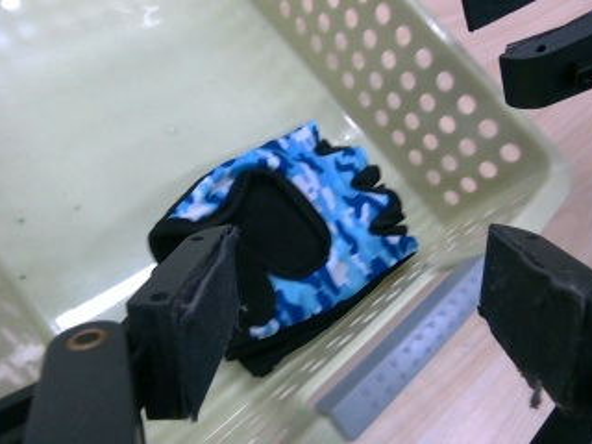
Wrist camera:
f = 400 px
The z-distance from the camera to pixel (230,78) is 0.240 metres.
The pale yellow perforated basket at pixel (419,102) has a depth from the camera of 0.199 metres.
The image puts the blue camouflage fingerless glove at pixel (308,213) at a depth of 0.189 metres.
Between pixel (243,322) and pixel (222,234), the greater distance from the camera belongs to pixel (243,322).
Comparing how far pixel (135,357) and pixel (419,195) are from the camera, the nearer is pixel (135,357).
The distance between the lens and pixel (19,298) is 0.174 metres.
